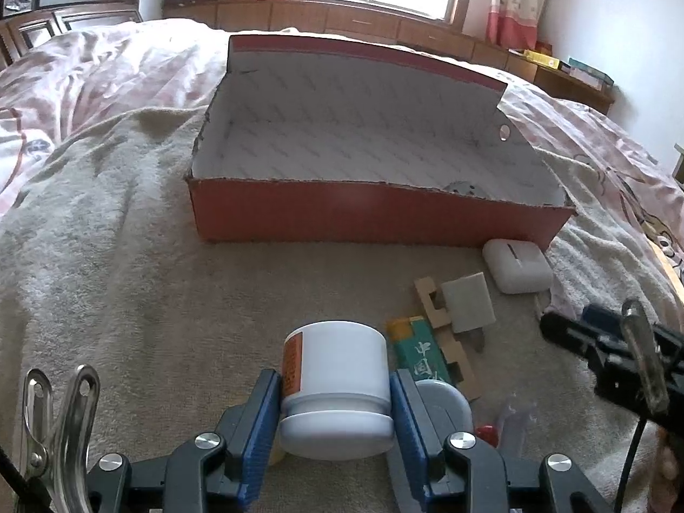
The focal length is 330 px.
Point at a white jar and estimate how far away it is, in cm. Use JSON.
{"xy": [336, 403], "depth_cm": 10.1}
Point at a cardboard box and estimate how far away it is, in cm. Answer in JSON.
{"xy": [324, 137], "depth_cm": 28.2}
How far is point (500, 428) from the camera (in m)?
0.14
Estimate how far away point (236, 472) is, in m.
0.07
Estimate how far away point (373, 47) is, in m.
0.24
